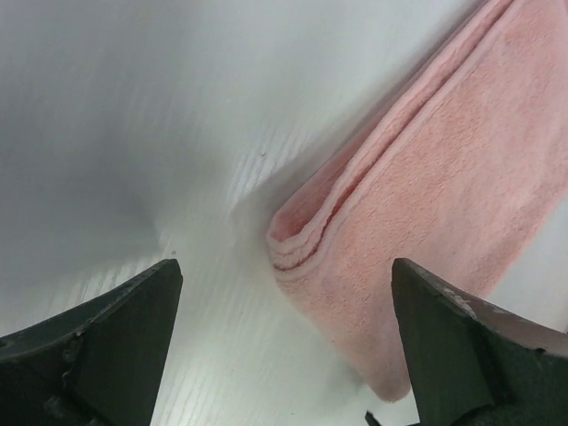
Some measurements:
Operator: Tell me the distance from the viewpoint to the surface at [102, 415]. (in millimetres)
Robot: Around 86 millimetres
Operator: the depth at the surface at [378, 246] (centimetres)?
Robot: Around 22.8 centimetres
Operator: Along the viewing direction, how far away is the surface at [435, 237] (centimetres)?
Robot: Around 25.5 centimetres
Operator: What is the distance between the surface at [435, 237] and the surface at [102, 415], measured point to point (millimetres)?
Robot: Around 219 millimetres
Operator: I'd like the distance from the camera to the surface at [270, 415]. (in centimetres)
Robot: Around 23.8 centimetres
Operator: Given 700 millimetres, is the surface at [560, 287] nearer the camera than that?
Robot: Yep
